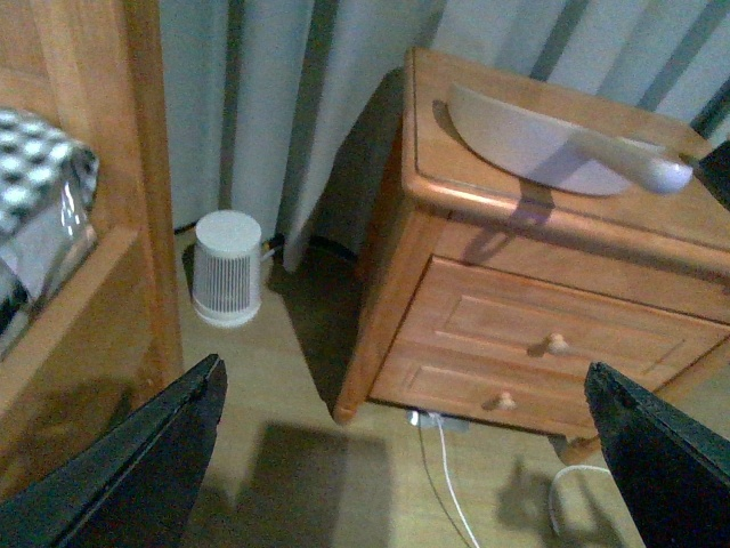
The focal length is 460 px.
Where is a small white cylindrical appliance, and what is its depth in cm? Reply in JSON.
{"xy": [229, 267], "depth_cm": 76.5}
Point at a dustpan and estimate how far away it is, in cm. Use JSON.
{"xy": [536, 148], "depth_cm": 41.5}
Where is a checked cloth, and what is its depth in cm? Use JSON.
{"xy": [35, 194], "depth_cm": 30.6}
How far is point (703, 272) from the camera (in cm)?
46.8
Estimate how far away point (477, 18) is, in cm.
66.9
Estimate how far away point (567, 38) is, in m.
0.691
